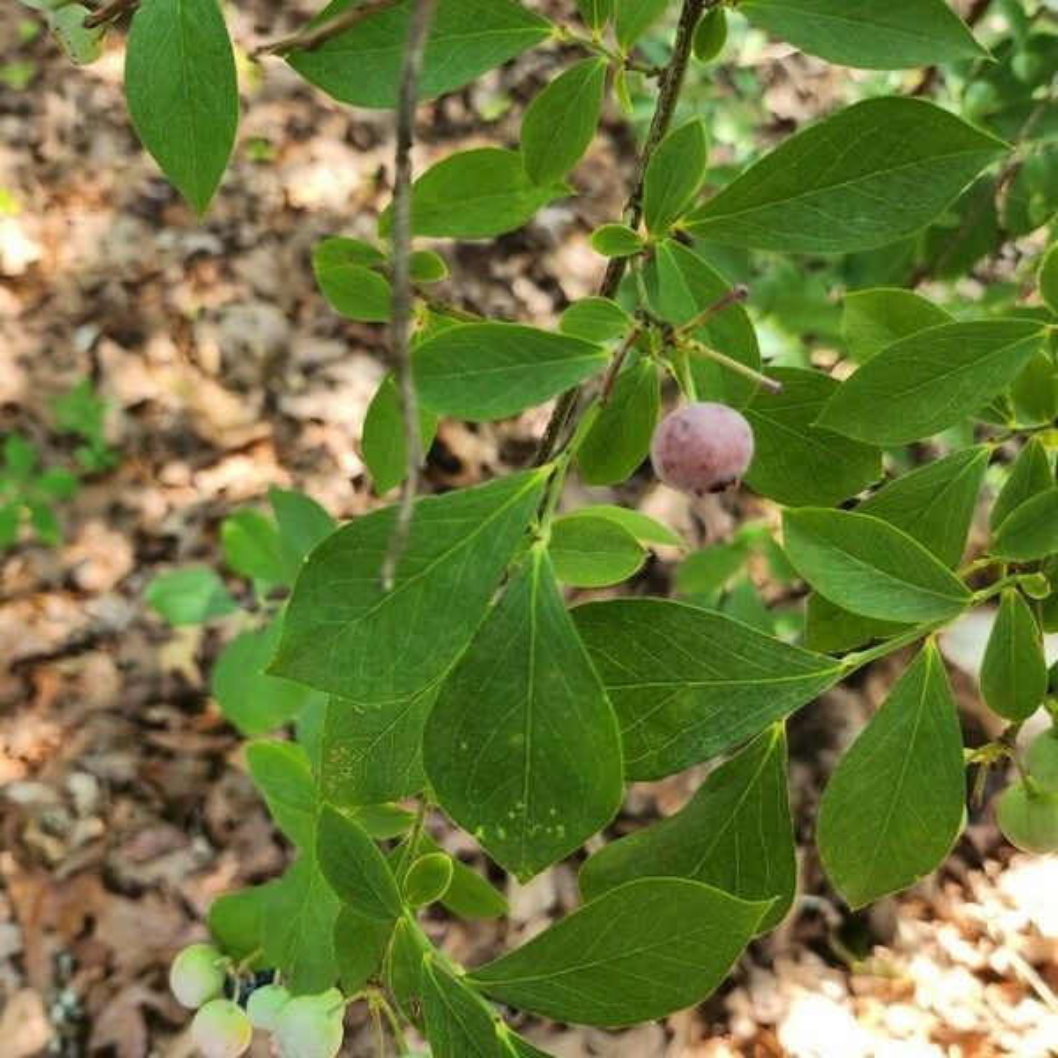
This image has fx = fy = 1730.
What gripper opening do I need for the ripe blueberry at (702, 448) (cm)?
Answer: ~1.3cm
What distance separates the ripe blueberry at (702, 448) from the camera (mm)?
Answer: ~223mm
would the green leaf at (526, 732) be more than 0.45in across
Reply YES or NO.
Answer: YES
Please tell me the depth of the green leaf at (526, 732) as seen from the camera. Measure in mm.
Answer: ~211mm
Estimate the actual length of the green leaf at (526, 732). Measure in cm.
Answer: ~4.0cm
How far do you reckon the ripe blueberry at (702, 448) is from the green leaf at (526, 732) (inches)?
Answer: ~1.7in
